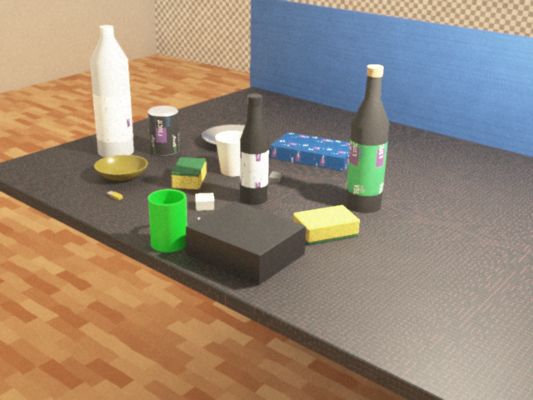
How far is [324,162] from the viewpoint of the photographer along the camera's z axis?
5.404 ft

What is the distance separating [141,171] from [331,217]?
1.560 ft

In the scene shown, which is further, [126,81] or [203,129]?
[203,129]

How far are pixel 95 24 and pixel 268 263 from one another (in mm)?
4956

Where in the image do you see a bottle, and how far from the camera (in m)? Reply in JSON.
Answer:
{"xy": [254, 155], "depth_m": 1.410}

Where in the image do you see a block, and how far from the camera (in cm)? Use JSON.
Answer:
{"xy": [205, 202], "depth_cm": 142.3}

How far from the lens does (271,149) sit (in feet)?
5.56

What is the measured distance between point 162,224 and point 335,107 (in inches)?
39.49

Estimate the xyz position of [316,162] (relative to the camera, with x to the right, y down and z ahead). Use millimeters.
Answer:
(120, -92, 1657)

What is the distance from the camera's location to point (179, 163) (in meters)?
1.56

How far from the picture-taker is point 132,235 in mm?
1323

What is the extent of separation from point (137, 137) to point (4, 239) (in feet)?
4.99

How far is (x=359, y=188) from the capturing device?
141.3cm

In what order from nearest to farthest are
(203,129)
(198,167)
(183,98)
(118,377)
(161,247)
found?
1. (161,247)
2. (198,167)
3. (203,129)
4. (118,377)
5. (183,98)

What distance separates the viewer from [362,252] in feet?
4.20

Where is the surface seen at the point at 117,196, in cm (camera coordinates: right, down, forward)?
(-32.1, -0.8, 146.6)

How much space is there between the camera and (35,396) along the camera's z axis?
7.011ft

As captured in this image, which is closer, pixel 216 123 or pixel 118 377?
pixel 216 123

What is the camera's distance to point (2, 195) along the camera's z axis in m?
3.47
